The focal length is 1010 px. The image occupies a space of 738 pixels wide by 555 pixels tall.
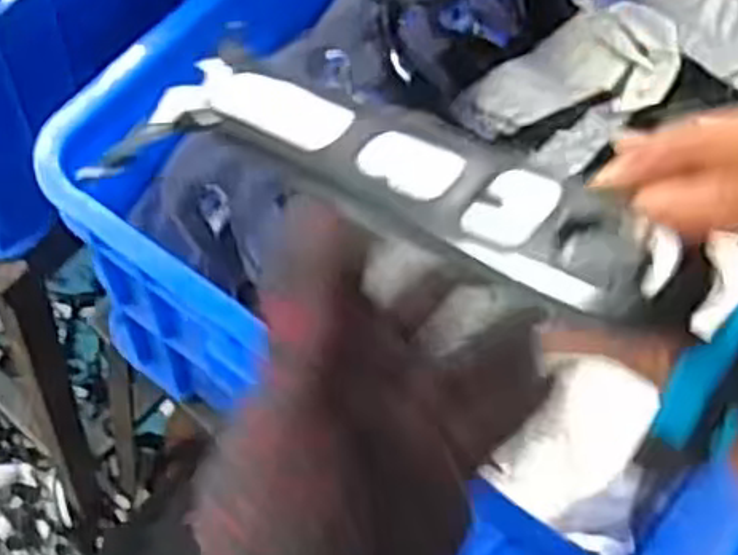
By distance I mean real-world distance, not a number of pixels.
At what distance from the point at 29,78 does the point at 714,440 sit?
1.307 ft

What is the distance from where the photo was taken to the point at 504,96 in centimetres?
65.8

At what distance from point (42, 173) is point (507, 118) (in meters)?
0.317

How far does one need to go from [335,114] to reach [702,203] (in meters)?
0.111

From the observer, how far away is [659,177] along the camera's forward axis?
25.9cm

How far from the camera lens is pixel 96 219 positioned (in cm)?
44.4

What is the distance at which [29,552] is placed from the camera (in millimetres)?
1041

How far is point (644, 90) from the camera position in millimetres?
670

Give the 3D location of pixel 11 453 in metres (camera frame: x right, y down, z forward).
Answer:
(-0.385, 0.191, 1.052)

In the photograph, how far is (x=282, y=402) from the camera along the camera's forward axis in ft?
0.878

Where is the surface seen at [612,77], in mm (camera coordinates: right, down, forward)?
(153, -129, 678)

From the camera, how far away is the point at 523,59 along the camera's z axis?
0.674 meters

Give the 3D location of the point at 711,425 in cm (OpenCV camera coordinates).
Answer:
(8.1, 3.5, 25.9)

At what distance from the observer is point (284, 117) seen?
0.311 meters

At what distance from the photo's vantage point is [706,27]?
73.5 cm

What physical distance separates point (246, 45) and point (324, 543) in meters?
0.337
